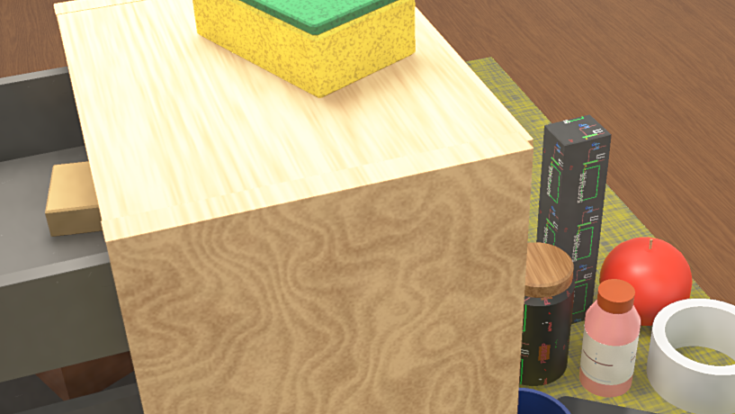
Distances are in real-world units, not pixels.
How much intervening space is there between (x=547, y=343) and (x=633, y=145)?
1.748 meters

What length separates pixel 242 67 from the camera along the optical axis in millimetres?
551

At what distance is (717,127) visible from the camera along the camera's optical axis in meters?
2.613

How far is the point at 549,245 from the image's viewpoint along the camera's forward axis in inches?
35.90

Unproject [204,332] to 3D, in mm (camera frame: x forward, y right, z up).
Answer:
(475, -73, -56)

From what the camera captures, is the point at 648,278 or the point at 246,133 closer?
the point at 246,133

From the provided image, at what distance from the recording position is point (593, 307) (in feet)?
2.951

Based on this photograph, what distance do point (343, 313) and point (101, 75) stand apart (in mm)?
181

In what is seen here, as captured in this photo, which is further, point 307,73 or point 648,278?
point 648,278

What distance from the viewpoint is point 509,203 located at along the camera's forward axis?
1.613 feet

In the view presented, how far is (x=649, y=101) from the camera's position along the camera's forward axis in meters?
2.727

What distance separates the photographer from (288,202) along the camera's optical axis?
17.75 inches

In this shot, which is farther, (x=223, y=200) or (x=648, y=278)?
(x=648, y=278)

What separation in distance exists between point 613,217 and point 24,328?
30.91 inches

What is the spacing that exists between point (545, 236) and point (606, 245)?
0.555 feet

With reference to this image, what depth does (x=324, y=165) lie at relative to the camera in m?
0.474

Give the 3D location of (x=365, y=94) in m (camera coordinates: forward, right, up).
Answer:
(0.524, -0.001, 0.055)

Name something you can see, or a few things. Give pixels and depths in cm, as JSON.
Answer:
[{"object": "sponge", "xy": [309, 22], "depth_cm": 50.0}, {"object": "jar", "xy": [546, 314], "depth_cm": 88.4}, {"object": "box", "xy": [574, 198], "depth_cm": 91.4}]
